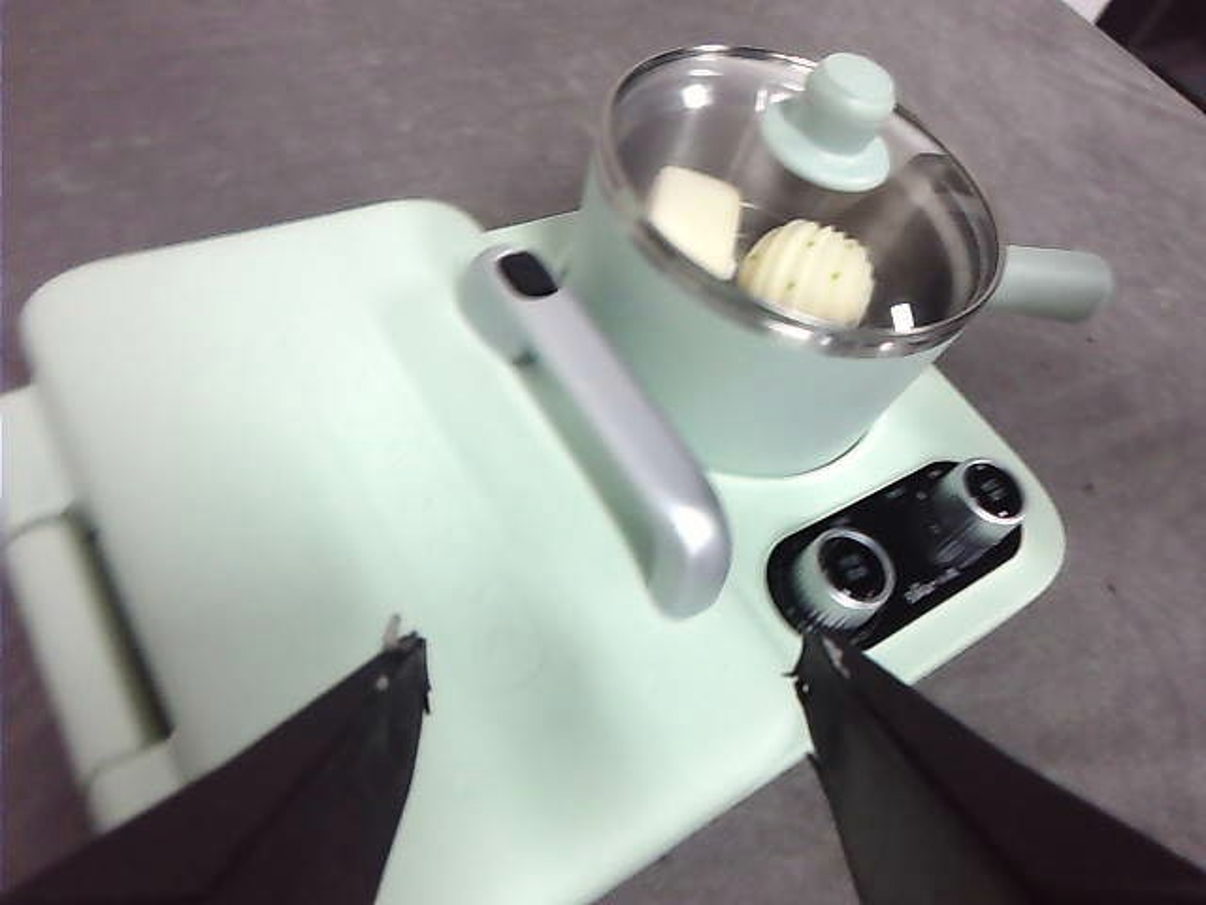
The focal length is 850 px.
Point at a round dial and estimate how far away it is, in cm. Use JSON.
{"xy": [843, 575], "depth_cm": 31.3}
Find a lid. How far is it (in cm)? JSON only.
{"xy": [805, 230], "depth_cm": 34.9}
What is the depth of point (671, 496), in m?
0.250
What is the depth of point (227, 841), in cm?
7.4
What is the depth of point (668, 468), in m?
0.253
